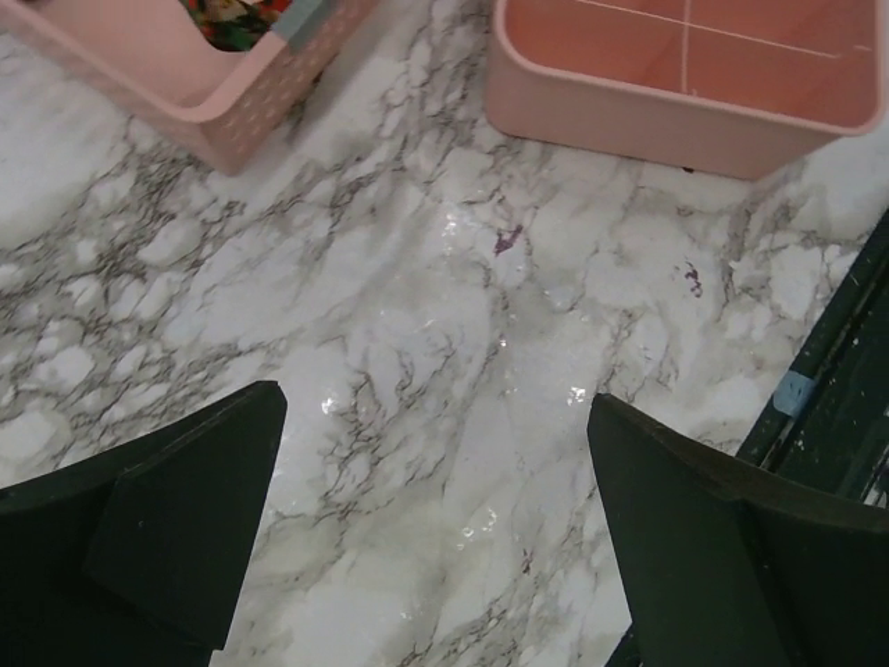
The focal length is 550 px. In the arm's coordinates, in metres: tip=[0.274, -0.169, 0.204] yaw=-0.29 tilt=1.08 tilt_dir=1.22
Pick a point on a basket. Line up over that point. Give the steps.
Basket: at (217, 103)
Going straight down, the gripper lands at: (400, 433)
Offset right in the picture ≈ -0.095 m
Offset up in the picture ≈ 0.152 m
Picture right, in the arm's axes = (cos(yaw), sin(yaw)) = (cos(-0.29), sin(-0.29)) = (0.958, -0.286)
Picture up, in the arm's axes = (-sin(yaw), cos(yaw)) = (0.286, 0.958)
Move = offset right × picture right + offset up × picture up = -0.095 × (0.958, -0.286) + 0.152 × (0.286, 0.958) = (-0.048, 0.173) m
New position = tip + move = (0.274, -0.169) + (-0.048, 0.173) = (0.226, 0.004) m
Distance to move = √((-0.048)² + 0.173²) = 0.180 m
Lined up to begin with (within 0.02 m)? 0.180 ≥ 0.02, so no
